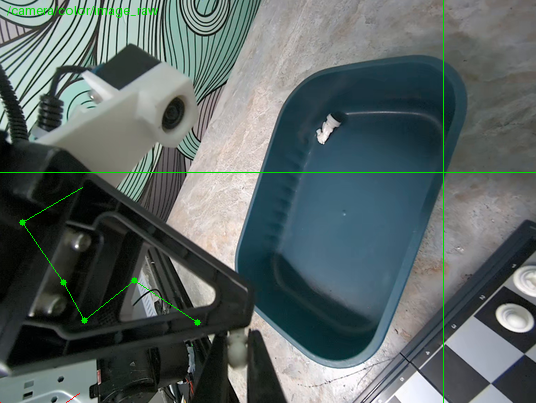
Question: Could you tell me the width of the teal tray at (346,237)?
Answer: The estimated width of the teal tray at (346,237) is 16.6 cm.

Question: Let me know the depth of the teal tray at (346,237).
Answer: In camera coordinates, the teal tray at (346,237) has a depth of 25.9 cm.

